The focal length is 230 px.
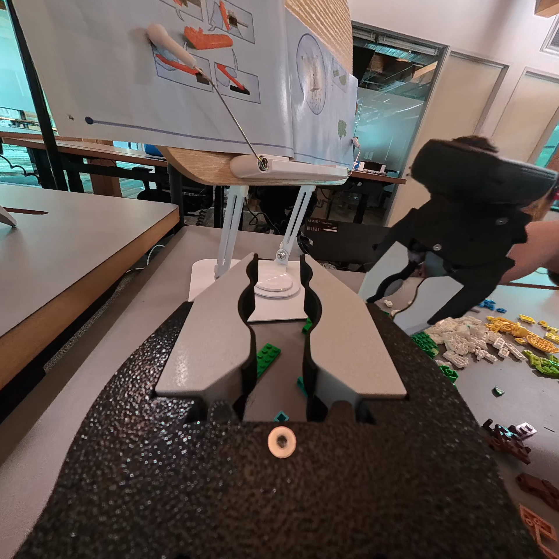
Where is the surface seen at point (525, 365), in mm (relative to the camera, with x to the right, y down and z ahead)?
(289, 101, 275)

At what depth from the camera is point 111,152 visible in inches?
57.35

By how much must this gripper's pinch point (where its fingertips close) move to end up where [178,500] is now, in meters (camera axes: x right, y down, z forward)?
(-0.018, 0.055, -0.110)

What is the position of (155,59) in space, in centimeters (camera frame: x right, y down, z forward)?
(-7.1, -12.7, 13.5)

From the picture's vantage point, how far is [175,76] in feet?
0.475

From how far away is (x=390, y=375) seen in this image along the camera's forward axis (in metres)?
0.068

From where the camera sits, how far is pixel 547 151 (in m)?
3.921

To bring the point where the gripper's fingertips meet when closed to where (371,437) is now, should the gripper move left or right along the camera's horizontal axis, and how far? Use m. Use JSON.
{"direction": "right", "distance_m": 0.020}

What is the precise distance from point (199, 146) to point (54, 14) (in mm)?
78

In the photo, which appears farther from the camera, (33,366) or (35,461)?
(33,366)

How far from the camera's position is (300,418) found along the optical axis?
18.0 centimetres

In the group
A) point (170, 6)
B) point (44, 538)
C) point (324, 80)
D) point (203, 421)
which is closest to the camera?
point (44, 538)

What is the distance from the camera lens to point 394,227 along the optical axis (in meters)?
0.230

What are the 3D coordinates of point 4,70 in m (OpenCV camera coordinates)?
(-3.290, -2.506, 2.806)

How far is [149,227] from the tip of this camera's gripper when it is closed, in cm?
29.8

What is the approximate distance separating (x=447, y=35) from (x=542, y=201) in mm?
2394

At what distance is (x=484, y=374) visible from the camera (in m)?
0.253

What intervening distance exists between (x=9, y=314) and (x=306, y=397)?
228mm

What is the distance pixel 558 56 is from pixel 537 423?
563.1 centimetres

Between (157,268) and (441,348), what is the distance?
39.7 centimetres

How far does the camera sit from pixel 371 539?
0.038 metres

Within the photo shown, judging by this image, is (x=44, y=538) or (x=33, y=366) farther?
(x=33, y=366)

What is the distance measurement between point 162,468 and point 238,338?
38 millimetres

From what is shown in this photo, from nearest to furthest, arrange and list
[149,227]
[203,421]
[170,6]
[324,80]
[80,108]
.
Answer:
[203,421] < [80,108] < [170,6] < [324,80] < [149,227]

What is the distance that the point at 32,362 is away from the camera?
0.187 meters

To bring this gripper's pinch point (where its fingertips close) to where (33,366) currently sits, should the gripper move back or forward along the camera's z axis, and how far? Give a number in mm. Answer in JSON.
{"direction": "forward", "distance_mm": 32}

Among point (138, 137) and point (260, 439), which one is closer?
point (260, 439)
